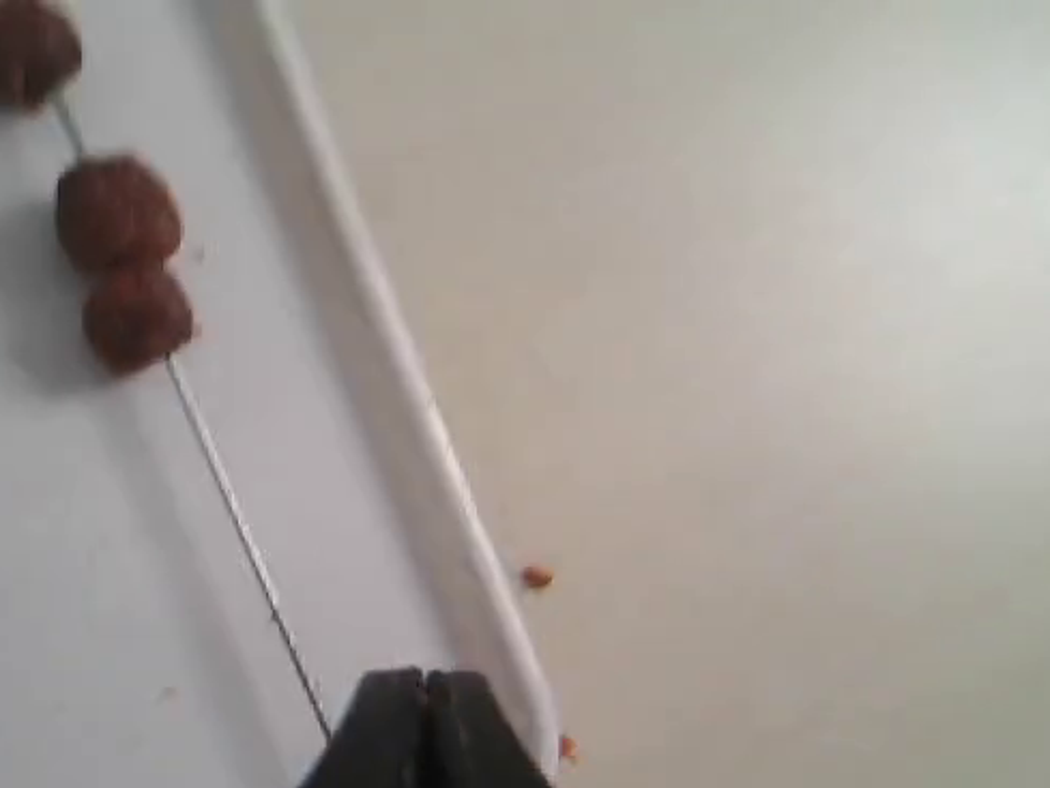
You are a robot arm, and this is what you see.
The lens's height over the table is 11 inches.
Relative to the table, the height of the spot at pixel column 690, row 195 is 0 inches.
